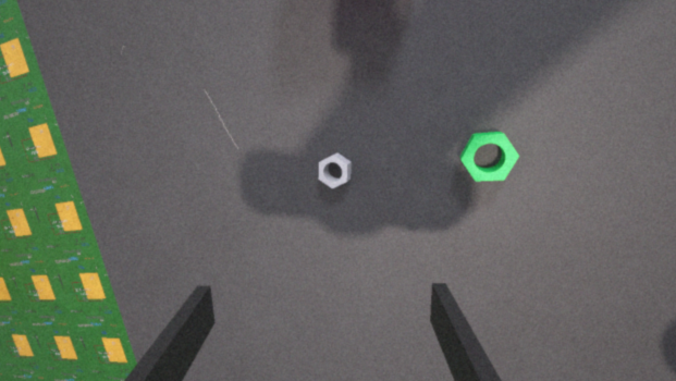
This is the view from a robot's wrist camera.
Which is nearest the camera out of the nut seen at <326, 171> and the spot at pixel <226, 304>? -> the nut seen at <326, 171>
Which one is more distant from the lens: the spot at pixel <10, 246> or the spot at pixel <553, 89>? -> the spot at pixel <10, 246>
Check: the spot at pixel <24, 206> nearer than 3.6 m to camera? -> yes
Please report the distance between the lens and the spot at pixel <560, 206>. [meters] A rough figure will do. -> 0.20 m
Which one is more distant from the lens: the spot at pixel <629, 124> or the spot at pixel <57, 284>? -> the spot at pixel <57, 284>
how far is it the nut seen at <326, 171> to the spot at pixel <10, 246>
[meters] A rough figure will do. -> 1.98 m
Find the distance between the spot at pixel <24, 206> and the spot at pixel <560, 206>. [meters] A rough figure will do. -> 1.91 m
